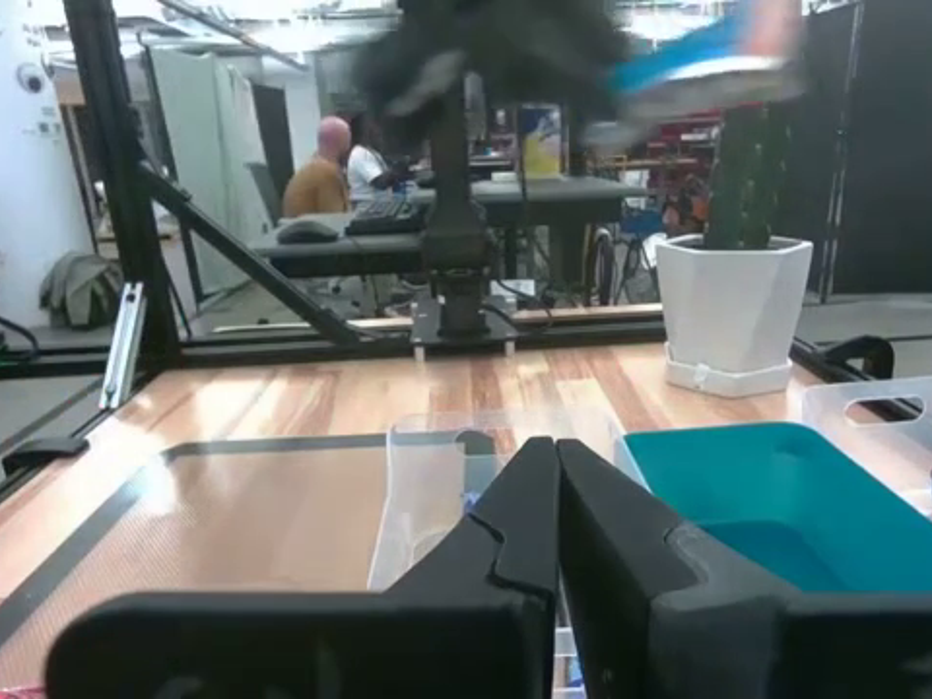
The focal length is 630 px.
[request] Starting at the middle of the photo, does the path to the teal tub at (x=756, y=478) head towards or away from the right border?
[reply] towards
[request] If the picture stays fixed, which way must the frame move to put the white pot at (x=731, y=290) in the centre, right or left?
[reply] right
